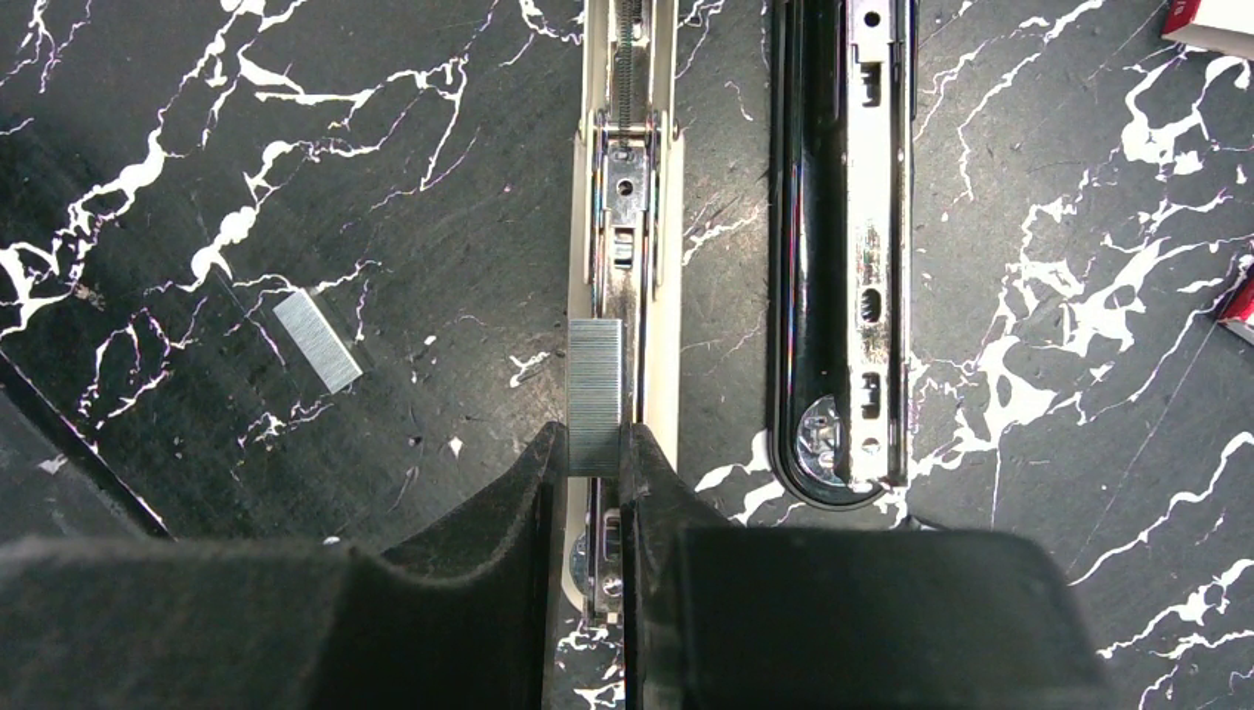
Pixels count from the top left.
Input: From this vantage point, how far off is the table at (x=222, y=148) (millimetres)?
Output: 197 millimetres from the camera.
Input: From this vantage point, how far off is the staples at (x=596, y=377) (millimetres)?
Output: 151 millimetres from the camera.
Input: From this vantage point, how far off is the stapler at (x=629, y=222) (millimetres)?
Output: 168 millimetres from the camera.
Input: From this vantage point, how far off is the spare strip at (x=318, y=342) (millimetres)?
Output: 195 millimetres from the camera.
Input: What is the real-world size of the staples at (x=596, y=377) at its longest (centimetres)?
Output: I'd put the staples at (x=596, y=377) at 4 centimetres.
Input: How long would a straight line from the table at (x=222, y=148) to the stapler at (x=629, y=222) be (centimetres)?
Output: approx 13 centimetres
